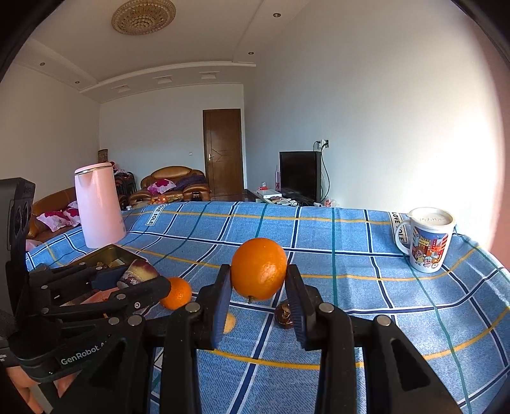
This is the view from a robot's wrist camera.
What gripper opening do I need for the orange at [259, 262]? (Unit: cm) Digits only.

3.2

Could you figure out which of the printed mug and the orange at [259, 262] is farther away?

printed mug

